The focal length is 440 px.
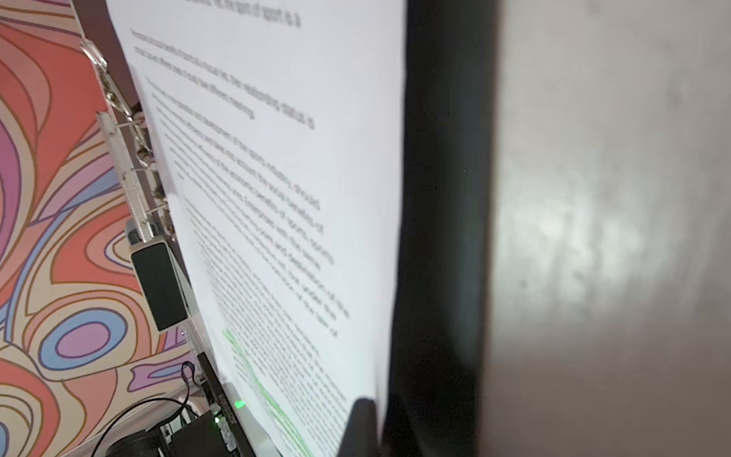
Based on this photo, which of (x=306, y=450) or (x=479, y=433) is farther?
(x=306, y=450)

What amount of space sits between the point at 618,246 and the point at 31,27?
68.2 cm

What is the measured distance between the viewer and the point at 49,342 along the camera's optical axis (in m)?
0.711

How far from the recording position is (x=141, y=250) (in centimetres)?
49.7

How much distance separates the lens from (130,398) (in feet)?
2.765

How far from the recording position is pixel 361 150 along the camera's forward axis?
0.071 m

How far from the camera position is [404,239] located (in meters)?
0.073

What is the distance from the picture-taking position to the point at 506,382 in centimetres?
6.8

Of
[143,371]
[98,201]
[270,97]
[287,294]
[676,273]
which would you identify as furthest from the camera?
[143,371]

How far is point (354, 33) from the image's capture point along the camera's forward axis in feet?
0.194

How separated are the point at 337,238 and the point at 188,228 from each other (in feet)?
0.645

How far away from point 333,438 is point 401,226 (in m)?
0.115

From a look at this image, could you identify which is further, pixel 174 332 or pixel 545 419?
pixel 174 332

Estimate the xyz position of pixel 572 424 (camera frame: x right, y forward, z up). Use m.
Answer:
(0.027, 0.060, -0.023)

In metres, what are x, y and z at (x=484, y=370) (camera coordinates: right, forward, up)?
(0.018, 0.071, -0.020)

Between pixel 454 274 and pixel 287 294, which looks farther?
pixel 287 294

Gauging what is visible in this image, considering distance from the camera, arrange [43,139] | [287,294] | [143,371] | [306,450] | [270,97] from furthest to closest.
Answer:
[143,371] > [43,139] > [306,450] > [287,294] > [270,97]

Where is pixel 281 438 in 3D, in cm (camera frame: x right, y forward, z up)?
(-4.5, 25.5, -10.4)

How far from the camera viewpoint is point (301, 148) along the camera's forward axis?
0.089 meters

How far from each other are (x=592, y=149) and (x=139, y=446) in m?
0.582

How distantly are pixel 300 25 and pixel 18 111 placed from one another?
65.5cm

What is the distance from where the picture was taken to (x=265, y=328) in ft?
0.617
